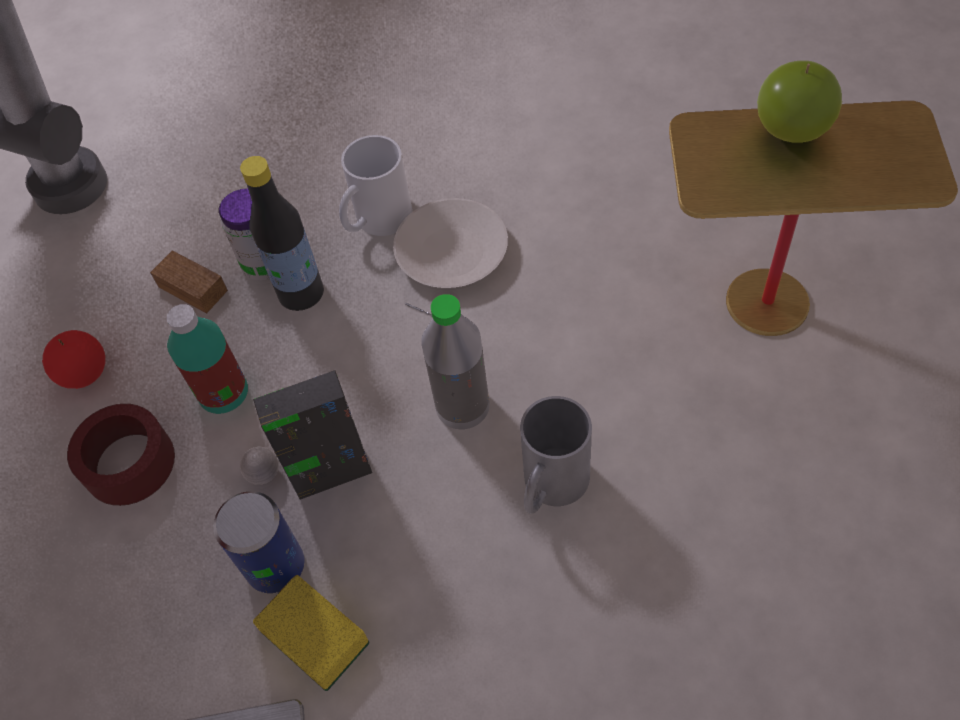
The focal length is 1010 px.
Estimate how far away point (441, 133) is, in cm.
143.3
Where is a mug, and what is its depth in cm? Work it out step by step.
Pixel: (555, 437)
Edges: (522, 456), (590, 452)
Apparent size = sqrt((590 - 522)**2 + (456 - 452)**2) = 68 px
True size ~ 7.0 cm
Depth = focal length * true size / apparent size = 1010 * 7.0 / 68 = 104.0 cm
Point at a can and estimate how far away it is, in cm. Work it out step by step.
Pixel: (258, 541)
Edges: (232, 561), (285, 521)
Apparent size = sqrt((285 - 232)**2 + (561 - 521)**2) = 66 px
True size ~ 6.3 cm
Depth = focal length * true size / apparent size = 1010 * 6.3 / 66 = 96.4 cm
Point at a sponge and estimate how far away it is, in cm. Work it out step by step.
Pixel: (311, 632)
Edges: (274, 597), (349, 665)
Apparent size = sqrt((349 - 274)**2 + (665 - 597)**2) = 101 px
True size ~ 10.5 cm
Depth = focal length * true size / apparent size = 1010 * 10.5 / 101 = 105.0 cm
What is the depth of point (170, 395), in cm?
122.8
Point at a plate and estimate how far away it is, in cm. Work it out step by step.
Pixel: (450, 243)
Edges: (394, 243), (507, 243)
Apparent size = 507 - 394 = 113 px
True size ~ 14.6 cm
Depth = focal length * true size / apparent size = 1010 * 14.6 / 113 = 130.5 cm
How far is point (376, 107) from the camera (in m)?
1.471
